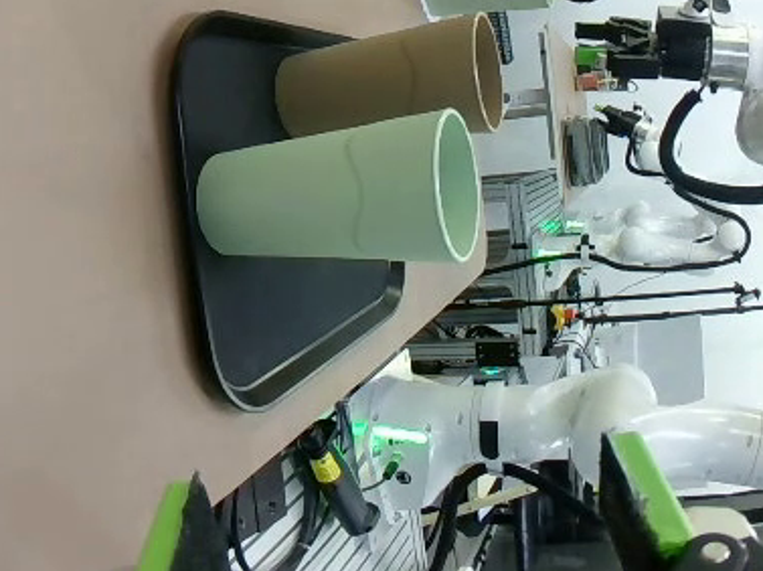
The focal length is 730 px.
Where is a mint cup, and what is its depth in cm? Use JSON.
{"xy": [385, 191], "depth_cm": 38.4}
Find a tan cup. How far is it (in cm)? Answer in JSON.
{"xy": [436, 65], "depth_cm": 48.4}
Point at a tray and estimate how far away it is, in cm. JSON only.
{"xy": [274, 316], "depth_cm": 50.8}
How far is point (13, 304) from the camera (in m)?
0.29
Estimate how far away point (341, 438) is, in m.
0.88
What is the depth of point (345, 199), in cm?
39.5
